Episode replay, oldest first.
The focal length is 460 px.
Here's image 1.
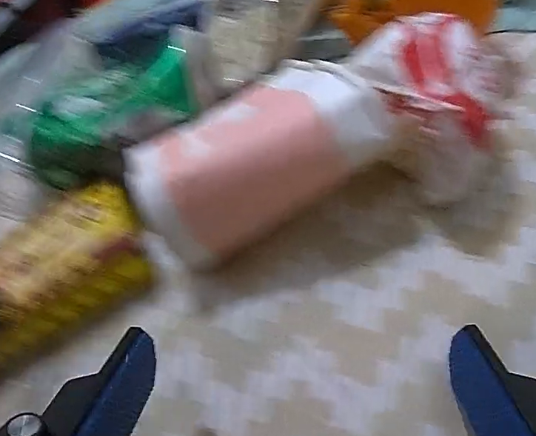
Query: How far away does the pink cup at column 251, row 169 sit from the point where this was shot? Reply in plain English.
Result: Estimated at 5.5 inches.
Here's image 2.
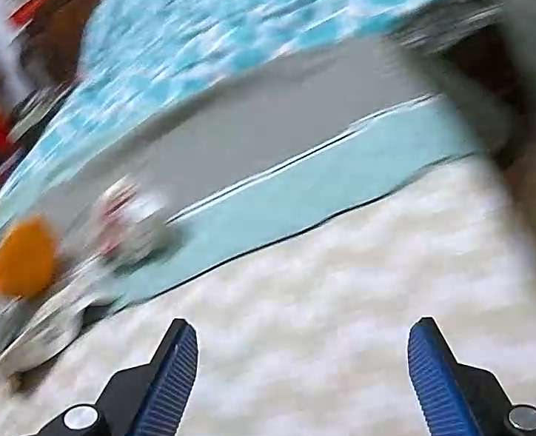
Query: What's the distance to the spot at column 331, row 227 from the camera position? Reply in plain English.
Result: Roughly 10.1 inches.
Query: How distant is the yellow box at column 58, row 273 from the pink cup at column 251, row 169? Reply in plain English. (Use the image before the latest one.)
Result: roughly 3.6 inches
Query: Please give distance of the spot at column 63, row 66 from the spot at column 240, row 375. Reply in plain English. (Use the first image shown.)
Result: Estimated: 9.4 inches.
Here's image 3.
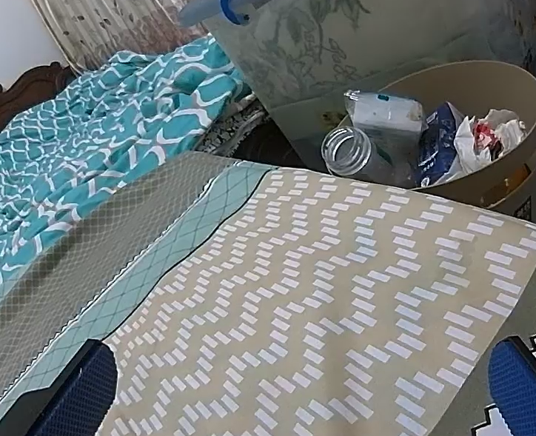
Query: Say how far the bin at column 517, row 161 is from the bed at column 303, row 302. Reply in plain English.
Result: Best guess: 7.9 inches.
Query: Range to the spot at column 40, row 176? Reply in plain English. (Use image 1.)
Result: About 8.5 inches.
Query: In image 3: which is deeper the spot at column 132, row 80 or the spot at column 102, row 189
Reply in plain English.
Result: It's the spot at column 132, row 80.
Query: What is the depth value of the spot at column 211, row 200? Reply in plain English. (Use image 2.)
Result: The depth is 13.8 inches.
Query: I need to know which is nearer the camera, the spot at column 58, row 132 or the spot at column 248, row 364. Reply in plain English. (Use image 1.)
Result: The spot at column 248, row 364 is closer to the camera.
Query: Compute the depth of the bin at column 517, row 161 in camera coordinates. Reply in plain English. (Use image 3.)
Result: 12.4 inches, roughly.
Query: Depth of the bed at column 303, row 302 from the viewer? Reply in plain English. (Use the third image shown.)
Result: Maybe 10.9 inches.
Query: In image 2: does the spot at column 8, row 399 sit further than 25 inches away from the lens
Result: No
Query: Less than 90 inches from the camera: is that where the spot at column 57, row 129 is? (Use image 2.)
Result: Yes
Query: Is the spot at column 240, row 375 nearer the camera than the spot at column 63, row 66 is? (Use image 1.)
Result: Yes
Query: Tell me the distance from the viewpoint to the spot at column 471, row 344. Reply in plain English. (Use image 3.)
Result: That's 7.5 inches.
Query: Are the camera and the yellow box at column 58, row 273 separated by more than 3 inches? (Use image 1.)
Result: Yes
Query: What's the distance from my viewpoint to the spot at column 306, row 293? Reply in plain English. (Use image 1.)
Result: 6.3 inches.
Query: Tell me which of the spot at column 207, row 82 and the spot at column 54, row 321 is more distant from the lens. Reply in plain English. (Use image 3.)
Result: Farther: the spot at column 207, row 82
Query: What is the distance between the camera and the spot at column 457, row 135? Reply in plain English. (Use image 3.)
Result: About 14.1 inches from the camera.
